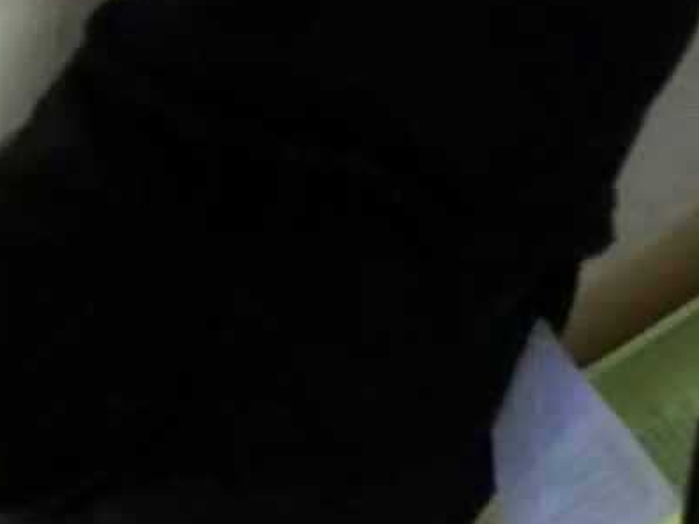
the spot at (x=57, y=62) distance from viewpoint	7.7in.
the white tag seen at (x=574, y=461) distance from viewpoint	7.5in.
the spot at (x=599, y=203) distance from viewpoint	7.6in.
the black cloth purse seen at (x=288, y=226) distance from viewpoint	7.0in.
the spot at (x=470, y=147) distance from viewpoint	7.1in.
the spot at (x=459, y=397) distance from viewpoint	7.6in.
